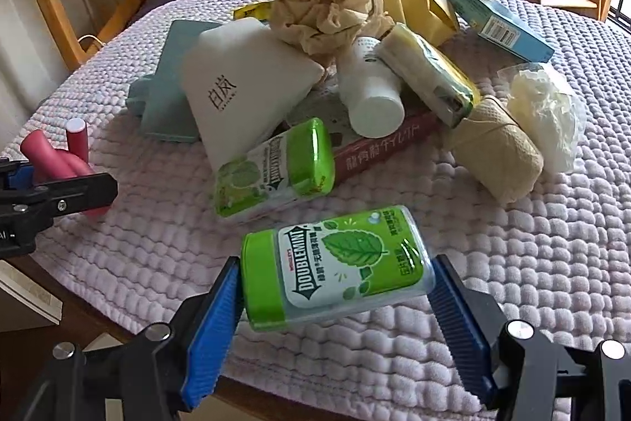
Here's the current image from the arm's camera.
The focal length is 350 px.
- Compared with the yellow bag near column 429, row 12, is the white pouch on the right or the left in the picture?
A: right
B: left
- B
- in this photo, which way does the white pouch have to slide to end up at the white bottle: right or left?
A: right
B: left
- A
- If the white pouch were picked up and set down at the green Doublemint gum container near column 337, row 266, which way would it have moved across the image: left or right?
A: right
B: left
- A
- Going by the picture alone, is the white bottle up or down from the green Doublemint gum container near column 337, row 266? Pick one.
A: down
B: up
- B
